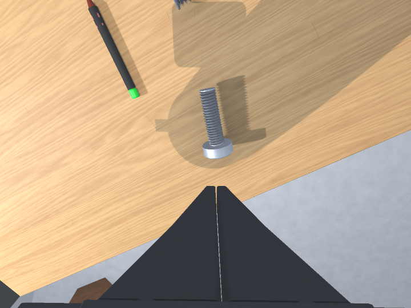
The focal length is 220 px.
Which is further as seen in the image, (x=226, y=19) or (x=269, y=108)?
(x=269, y=108)

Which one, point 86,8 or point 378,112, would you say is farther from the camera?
point 378,112

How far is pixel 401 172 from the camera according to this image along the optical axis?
3.945ft

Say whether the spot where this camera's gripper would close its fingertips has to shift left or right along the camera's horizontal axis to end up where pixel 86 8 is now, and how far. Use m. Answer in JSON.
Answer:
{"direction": "left", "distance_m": 0.110}

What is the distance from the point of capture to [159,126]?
237mm

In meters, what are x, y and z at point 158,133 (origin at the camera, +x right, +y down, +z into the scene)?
(-0.051, -0.022, 0.240)

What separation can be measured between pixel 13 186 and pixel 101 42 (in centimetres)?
21.0

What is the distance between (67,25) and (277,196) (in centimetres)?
126.8

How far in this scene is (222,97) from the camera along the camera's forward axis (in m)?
0.22

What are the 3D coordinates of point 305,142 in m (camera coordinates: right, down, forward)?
(0.107, -0.012, 0.239)

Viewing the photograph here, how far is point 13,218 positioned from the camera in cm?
29.2

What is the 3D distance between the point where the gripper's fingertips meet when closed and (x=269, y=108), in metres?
0.15

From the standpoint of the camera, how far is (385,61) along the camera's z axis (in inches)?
8.11

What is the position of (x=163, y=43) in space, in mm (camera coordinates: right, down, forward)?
(-39, -102, 206)

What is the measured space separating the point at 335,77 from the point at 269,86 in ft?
0.20

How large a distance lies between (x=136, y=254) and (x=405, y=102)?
1617 mm

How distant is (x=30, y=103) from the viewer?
23.2 cm

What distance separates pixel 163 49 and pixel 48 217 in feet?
0.84

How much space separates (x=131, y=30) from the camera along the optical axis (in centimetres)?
20.3

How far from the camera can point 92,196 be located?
0.28 meters

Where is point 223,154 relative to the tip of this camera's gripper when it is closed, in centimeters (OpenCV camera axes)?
(1.3, -2.0, 10.6)

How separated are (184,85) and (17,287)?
1.326ft

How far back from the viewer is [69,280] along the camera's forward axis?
1624mm
